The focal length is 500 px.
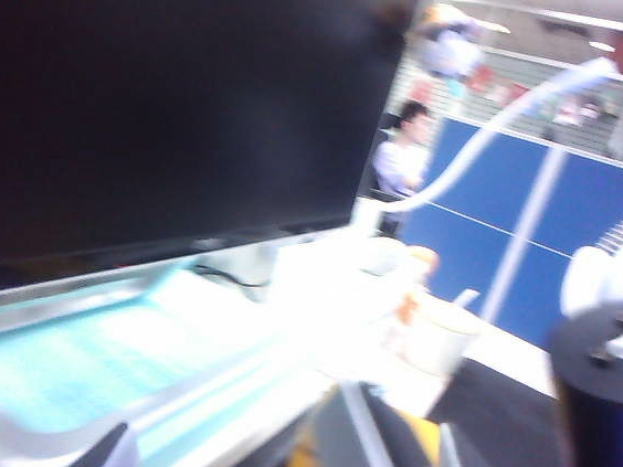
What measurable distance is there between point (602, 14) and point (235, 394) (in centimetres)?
508.4

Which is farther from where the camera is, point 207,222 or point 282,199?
point 282,199

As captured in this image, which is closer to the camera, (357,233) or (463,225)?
(357,233)

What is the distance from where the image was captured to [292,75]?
0.376 meters

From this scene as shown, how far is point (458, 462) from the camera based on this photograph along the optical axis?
86 millimetres

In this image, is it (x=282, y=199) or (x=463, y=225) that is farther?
(x=463, y=225)

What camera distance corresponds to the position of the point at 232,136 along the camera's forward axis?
34.2cm

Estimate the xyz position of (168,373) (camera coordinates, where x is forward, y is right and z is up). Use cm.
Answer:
(35.4, -9.9, -9.7)

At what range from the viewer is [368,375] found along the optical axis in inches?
24.61

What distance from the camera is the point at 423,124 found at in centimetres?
291.2

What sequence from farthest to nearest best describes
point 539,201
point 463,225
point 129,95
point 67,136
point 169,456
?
point 463,225, point 539,201, point 169,456, point 129,95, point 67,136

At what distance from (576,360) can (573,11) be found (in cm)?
517.1

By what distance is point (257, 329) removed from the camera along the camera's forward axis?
0.448 metres

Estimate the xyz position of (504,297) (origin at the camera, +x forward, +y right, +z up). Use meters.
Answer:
(2.317, 0.903, -0.300)

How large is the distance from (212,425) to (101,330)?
115 millimetres

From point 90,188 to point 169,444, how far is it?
15.4 cm

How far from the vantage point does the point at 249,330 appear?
442mm

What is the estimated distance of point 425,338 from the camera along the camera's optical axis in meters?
0.674

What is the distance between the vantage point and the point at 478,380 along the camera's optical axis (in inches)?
27.37

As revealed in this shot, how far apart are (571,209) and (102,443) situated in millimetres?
2375

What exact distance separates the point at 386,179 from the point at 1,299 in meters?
2.576

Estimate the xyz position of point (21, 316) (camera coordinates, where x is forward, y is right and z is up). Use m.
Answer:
(0.362, -0.202, -0.058)

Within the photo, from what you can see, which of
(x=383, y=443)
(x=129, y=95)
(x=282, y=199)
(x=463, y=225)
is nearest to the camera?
(x=383, y=443)
